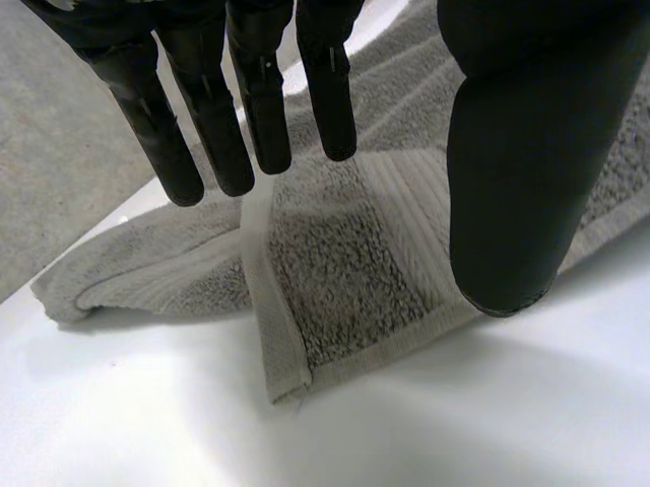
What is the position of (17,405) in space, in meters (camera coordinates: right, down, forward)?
(-0.224, 0.115, 0.287)

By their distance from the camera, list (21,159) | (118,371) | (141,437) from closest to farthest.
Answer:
(141,437)
(118,371)
(21,159)

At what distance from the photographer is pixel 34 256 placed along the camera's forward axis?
0.517m

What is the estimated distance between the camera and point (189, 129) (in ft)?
2.075

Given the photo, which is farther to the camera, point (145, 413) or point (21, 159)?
point (21, 159)

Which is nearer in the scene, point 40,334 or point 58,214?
point 40,334

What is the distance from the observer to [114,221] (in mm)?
533

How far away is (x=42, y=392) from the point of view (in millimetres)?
285

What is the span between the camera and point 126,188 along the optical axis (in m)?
0.584

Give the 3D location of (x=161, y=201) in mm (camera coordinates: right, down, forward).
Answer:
(-210, -58, 509)

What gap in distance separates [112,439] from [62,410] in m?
0.070

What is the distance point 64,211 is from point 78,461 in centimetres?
42.3

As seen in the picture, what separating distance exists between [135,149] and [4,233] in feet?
0.650

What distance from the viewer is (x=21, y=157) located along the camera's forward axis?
498 millimetres

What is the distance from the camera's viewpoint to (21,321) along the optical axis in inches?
16.32

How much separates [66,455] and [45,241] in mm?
397

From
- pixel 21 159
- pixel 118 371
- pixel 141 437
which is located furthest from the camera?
pixel 21 159

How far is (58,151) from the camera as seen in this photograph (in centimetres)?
52.2

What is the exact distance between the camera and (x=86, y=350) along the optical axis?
0.981 feet

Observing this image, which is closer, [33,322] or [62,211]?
[33,322]

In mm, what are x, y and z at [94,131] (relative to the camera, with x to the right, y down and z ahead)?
(-320, -161, 548)

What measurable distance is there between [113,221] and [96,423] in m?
0.368

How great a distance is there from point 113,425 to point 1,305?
0.387 m
